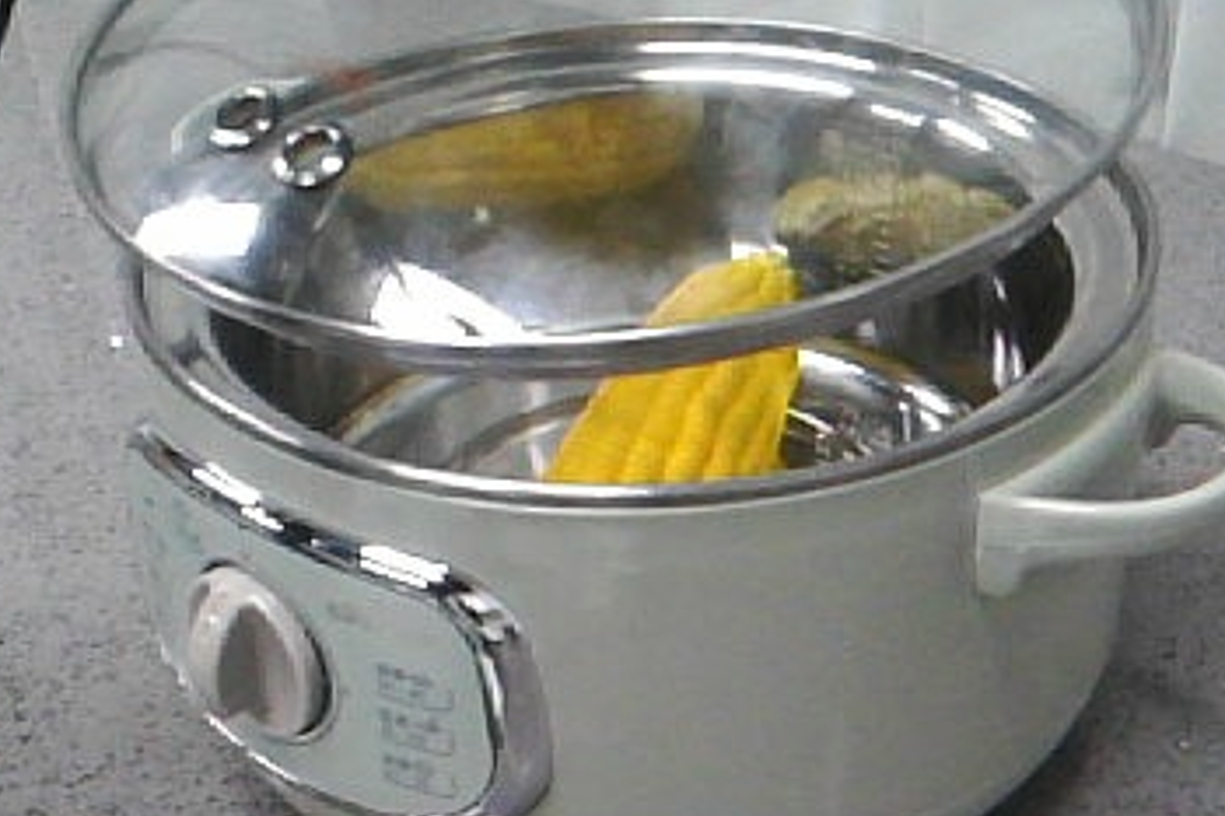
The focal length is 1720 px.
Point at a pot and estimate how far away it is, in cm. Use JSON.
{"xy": [733, 691], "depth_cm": 34.5}
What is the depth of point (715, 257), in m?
0.479
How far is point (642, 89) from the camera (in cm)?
48.8
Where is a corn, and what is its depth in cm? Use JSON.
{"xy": [680, 422], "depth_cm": 42.6}
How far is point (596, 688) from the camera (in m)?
0.341
